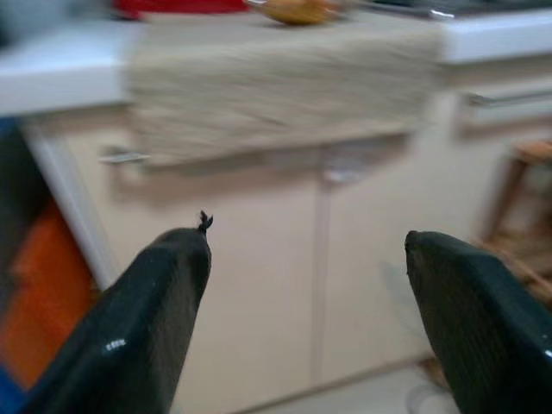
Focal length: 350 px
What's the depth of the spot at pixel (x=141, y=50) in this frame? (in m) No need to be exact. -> Around 0.34 meters.
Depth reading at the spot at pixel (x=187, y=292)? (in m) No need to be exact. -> Around 0.08 meters.
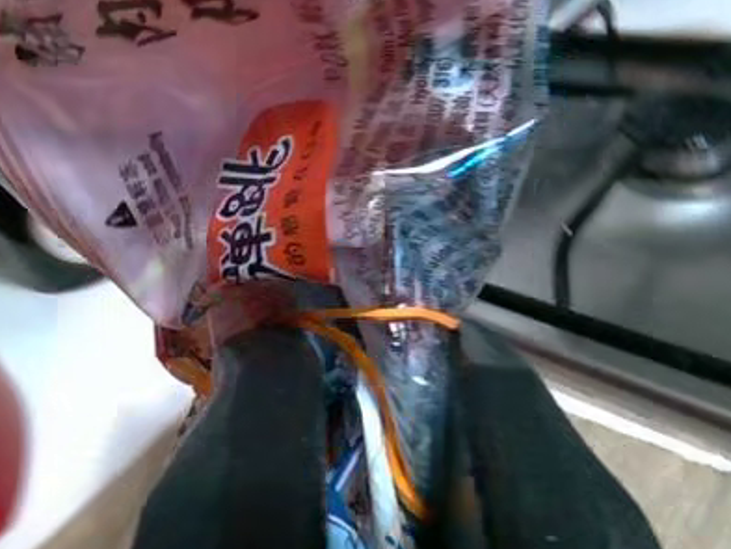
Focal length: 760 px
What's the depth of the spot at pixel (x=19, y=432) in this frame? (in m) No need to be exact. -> Around 0.32 meters.
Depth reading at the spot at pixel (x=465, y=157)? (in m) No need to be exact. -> Around 0.08 meters.
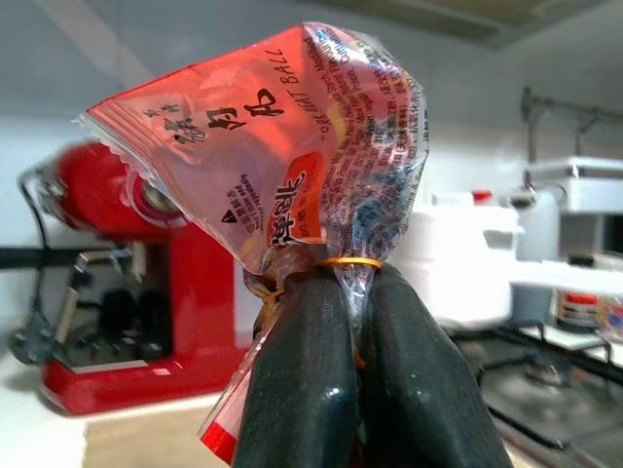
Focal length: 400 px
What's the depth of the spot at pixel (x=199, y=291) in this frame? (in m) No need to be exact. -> Around 0.42 meters.
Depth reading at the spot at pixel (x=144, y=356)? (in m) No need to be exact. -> Around 0.42 meters.
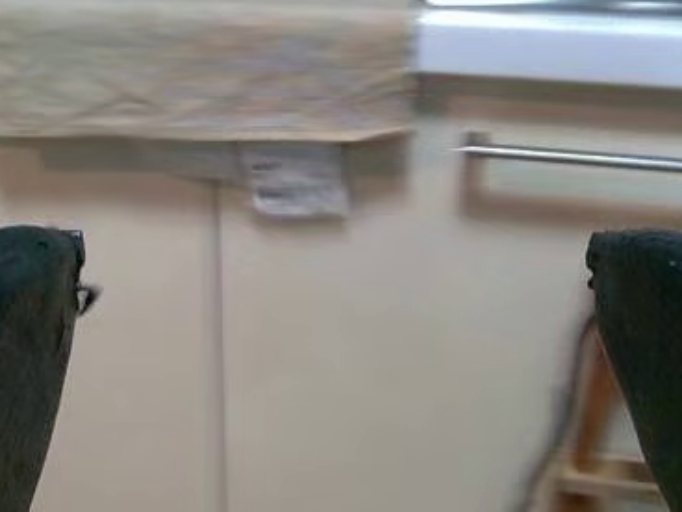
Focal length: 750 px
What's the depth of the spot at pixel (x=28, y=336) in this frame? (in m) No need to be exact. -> Around 0.08 meters.
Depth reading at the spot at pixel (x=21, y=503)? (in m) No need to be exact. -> Around 0.08 meters.
